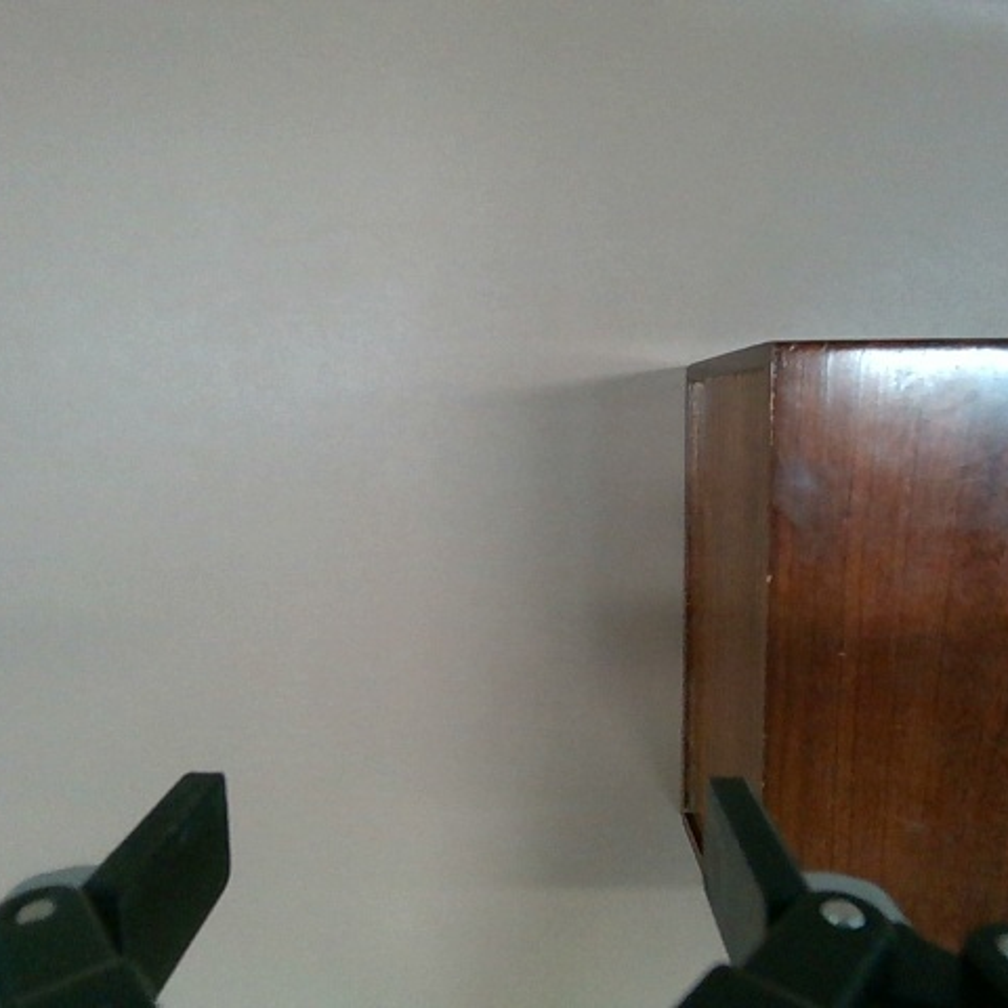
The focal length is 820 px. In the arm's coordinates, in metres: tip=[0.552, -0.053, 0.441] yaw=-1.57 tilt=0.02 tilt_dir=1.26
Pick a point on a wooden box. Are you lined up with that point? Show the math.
Wooden box: pixel (937, 526)
Going straight down, the gripper lands at: (516, 547)
Error right in the picture ≈ 0.209 m
Error up in the picture ≈ 0.034 m
Picture right, in the arm's axes = (cos(yaw), sin(yaw)) = (cos(-1.57), sin(-1.57)) = (0.001, -1.000)
Picture up, in the arm's axes = (-sin(yaw), cos(yaw)) = (1.000, 0.001)
Move = error right · picture right + error up · picture up = 0.209 · (0.001, -1.000) + 0.034 · (1.000, 0.001) = (0.034, -0.209) m
New position = tip + move = (0.552, -0.053) + (0.034, -0.209) = (0.586, -0.262) m
Distance to move = √(0.034² + (-0.209)²) = 0.212 m
Lined up (within 0.02 m)? 0.212 ≥ 0.02, so no
